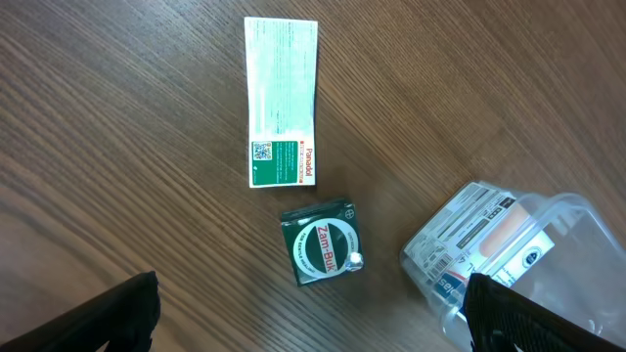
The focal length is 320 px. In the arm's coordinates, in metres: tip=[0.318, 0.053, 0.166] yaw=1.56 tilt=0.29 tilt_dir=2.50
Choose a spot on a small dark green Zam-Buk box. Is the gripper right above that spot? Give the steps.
Small dark green Zam-Buk box: at (320, 229)
Spot straight below the gripper: (279, 176)
Offset right in the picture ≈ 0.032 m
Offset up in the picture ≈ -0.045 m
Picture right, in the arm's axes = (cos(yaw), sin(yaw)) = (cos(1.56), sin(1.56)) = (0.011, 1.000)
Picture up, in the arm's axes = (-sin(yaw), cos(yaw)) = (-1.000, 0.011)
Move = offset right * picture right + offset up * picture up = 0.032 * (0.011, 1.000) + (-0.045) * (-1.000, 0.011) = (0.045, 0.032) m
New position = tip + move = (0.318, 0.053) + (0.045, 0.032) = (0.363, 0.085) m
Distance to move = sqrt(0.045^2 + 0.032^2) = 0.055 m
Lined up (within 0.02 m)? 0.055 >= 0.02, so no
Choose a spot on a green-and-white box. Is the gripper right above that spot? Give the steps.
Green-and-white box: at (281, 39)
Spot straight below the gripper: (279, 176)
Offset right in the picture ≈ 0.002 m
Offset up in the picture ≈ 0.098 m
Picture right, in the arm's axes = (cos(yaw), sin(yaw)) = (cos(1.56), sin(1.56)) = (0.011, 1.000)
Picture up, in the arm's axes = (-sin(yaw), cos(yaw)) = (-1.000, 0.011)
Move = offset right * picture right + offset up * picture up = 0.002 * (0.011, 1.000) + 0.098 * (-1.000, 0.011) = (-0.098, 0.003) m
New position = tip + move = (0.318, 0.053) + (-0.098, 0.003) = (0.220, 0.056) m
Distance to move = sqrt((-0.098)^2 + 0.003^2) = 0.098 m
Lined up (within 0.02 m)? 0.098 >= 0.02, so no
